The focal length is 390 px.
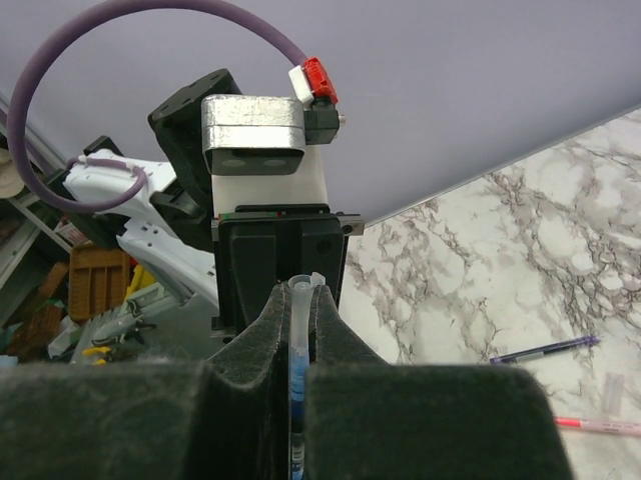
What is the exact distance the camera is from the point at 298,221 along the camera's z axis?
0.640 ft

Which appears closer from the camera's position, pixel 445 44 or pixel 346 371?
pixel 346 371

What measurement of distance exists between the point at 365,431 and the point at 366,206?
753 millimetres

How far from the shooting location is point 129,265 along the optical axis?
2.242m

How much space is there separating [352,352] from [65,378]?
58 millimetres

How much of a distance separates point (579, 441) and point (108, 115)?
735 millimetres

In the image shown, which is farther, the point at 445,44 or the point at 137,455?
the point at 445,44

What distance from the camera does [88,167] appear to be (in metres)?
0.431

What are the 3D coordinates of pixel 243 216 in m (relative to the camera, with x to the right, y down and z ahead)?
(-0.039, -0.013, 0.192)

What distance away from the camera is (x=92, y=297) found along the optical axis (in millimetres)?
2104

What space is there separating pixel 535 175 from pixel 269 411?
0.711 meters

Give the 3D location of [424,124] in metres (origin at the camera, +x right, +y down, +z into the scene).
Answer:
(0.176, -0.208, 0.686)

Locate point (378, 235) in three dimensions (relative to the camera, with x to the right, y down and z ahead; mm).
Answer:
(99, -13, 714)

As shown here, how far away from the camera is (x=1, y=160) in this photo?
1895mm

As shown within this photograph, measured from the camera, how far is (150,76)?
0.577 m

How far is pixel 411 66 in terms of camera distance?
623mm

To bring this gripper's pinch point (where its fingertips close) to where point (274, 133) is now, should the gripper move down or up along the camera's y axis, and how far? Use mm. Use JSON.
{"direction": "up", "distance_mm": 63}

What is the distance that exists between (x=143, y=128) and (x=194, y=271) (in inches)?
11.28

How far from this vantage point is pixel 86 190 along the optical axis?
16.43 inches

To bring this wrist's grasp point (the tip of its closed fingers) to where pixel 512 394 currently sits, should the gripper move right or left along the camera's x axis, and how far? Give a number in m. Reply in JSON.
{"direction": "right", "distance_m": 0.021}

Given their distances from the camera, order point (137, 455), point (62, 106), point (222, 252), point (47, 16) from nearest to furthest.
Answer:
point (137, 455)
point (222, 252)
point (47, 16)
point (62, 106)

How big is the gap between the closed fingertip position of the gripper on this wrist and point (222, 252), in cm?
6.6

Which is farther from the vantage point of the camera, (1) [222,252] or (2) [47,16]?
(2) [47,16]

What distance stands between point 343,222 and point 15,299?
2.843m

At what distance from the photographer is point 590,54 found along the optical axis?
65.0cm

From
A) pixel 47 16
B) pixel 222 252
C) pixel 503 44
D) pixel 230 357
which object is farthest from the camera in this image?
pixel 503 44

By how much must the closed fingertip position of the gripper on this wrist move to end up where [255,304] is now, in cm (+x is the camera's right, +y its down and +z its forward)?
(-2.7, 1.0, 4.1)
